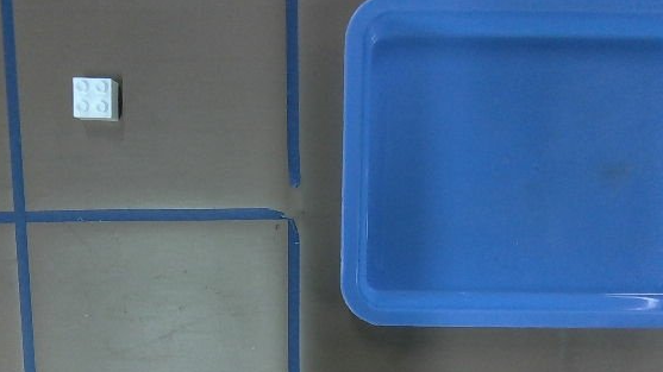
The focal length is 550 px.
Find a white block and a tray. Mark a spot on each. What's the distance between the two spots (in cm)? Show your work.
White block: pixel (95, 94), depth ≈ 45.4 cm
Tray: pixel (502, 126), depth ≈ 46.8 cm
Difference across the image ≈ 34.1 cm
Depth difference = 46.8 - 45.4 = 1.4 cm
Straight-line distance = sqrt(difference across the image^2 + depth difference^2) = sqrt(34.1^2 + 1.4^2) = 34.1 cm
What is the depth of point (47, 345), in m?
0.500
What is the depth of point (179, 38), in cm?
46.5
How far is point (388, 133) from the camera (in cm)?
47.1
